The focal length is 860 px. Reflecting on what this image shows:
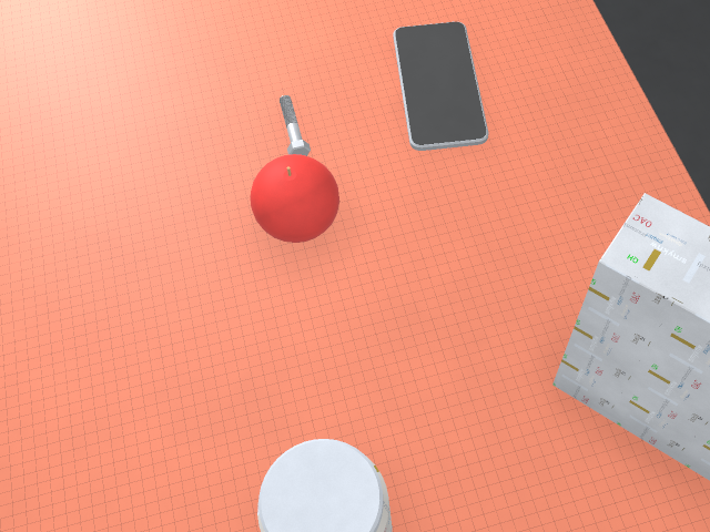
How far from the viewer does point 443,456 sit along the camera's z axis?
2.221 ft

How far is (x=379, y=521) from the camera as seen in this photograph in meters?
0.555

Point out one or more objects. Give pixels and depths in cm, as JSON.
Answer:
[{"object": "box", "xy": [709, 345], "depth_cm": 51.3}, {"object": "phone", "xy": [439, 87], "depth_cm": 85.1}, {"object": "bolt", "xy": [293, 129], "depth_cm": 82.7}]

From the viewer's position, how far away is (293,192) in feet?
2.378

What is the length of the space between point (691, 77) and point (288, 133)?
1095 millimetres

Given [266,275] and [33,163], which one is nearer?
[266,275]

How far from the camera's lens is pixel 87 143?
853mm

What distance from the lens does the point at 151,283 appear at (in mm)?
771

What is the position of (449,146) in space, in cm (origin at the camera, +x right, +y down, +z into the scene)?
(9.1, -11.5, 82.1)

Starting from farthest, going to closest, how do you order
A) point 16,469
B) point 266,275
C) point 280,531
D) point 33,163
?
point 33,163
point 266,275
point 16,469
point 280,531

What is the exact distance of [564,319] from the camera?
0.728m

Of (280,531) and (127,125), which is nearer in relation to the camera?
(280,531)

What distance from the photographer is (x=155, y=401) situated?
0.716m

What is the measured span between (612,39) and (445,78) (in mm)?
185

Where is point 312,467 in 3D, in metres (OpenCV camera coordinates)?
(-0.028, 0.132, 0.565)

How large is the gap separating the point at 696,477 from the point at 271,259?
0.399 meters

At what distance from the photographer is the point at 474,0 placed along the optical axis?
91.8 centimetres

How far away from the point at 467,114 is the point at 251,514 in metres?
0.423
